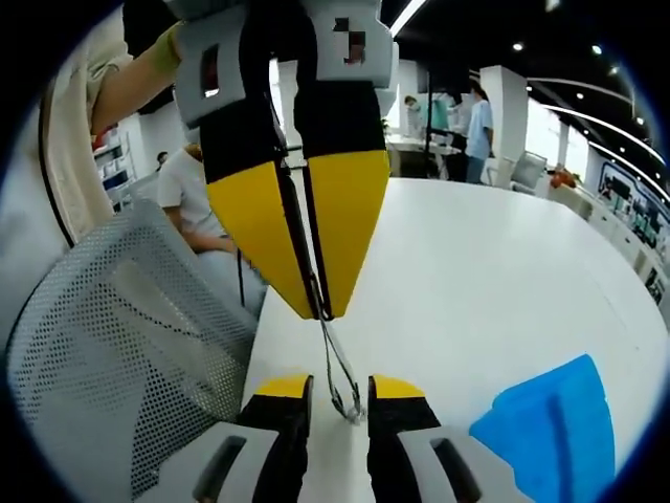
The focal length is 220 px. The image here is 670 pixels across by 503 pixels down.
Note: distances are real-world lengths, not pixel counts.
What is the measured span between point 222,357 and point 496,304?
287mm

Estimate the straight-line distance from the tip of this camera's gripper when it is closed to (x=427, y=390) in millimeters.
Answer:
75

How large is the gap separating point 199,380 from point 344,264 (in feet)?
0.534

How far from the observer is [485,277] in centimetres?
24.1

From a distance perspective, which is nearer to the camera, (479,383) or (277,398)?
(277,398)

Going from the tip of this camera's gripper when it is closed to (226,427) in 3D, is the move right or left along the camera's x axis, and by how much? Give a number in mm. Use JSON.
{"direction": "left", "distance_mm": 37}

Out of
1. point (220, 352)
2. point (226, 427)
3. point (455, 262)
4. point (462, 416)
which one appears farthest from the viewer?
point (455, 262)

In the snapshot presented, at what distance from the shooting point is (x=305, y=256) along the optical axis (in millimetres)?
64

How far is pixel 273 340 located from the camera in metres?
0.185

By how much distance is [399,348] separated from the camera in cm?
17.6

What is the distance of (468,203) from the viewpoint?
444 millimetres

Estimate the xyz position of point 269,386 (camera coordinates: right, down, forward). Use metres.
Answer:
(-0.029, 0.050, 0.081)

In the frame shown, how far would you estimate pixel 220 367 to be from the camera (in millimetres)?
158

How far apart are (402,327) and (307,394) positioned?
136 millimetres

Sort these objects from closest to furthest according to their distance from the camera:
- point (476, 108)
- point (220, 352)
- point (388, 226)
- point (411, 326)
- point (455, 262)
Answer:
1. point (220, 352)
2. point (411, 326)
3. point (455, 262)
4. point (388, 226)
5. point (476, 108)

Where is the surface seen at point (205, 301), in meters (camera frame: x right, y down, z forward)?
(-0.114, 0.028, 0.165)

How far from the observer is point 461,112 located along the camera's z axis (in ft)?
4.578

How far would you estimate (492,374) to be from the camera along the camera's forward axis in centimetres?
14.1

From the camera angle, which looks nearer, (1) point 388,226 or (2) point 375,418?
(2) point 375,418

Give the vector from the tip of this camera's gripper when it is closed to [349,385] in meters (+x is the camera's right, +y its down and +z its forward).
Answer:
(0.004, 0.027, 0.026)

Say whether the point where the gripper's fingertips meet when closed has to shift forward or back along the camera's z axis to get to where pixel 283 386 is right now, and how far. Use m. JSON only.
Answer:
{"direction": "back", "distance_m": 0.043}

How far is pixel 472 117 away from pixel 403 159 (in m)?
0.976

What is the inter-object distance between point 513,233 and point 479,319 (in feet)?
0.914

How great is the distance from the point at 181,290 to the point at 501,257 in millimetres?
402

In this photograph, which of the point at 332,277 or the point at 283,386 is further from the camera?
the point at 283,386

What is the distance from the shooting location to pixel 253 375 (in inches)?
6.09

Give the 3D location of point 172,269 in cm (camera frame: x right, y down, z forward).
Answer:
(-13.3, 0.1, 14.1)
